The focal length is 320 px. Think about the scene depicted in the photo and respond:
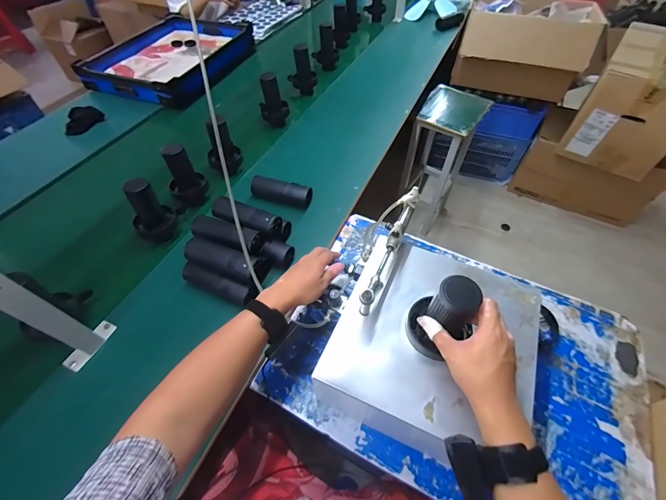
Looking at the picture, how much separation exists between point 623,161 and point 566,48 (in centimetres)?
56.5

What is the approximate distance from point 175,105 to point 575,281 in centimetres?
194.3

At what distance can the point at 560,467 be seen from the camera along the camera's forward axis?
53.6 centimetres

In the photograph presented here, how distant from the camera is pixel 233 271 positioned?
648 mm

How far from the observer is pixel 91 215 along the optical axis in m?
1.058

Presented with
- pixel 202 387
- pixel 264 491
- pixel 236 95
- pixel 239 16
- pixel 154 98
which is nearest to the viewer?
pixel 202 387

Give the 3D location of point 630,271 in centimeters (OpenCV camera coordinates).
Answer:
(145.5, 10.3, 154.9)

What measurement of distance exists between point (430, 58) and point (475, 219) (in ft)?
2.940

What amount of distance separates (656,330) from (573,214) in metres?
0.702

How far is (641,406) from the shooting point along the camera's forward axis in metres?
0.587

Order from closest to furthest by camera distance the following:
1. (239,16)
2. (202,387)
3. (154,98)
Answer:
(202,387) < (154,98) < (239,16)

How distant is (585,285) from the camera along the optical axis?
5.065 ft

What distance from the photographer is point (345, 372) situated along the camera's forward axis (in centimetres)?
48.1

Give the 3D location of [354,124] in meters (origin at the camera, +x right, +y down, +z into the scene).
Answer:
(0.074, -0.432, 1.095)

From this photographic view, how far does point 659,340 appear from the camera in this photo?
56.89 inches

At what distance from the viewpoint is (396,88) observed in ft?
4.249

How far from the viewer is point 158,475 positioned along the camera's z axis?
0.319 meters

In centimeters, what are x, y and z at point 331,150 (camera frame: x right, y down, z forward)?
(-0.5, -31.8, 101.4)

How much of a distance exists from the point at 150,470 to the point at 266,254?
1.520 ft

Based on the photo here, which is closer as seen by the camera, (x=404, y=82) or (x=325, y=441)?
(x=325, y=441)

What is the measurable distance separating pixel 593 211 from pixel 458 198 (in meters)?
0.728

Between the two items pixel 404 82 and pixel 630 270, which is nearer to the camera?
pixel 404 82

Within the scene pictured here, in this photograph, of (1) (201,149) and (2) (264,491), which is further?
(1) (201,149)
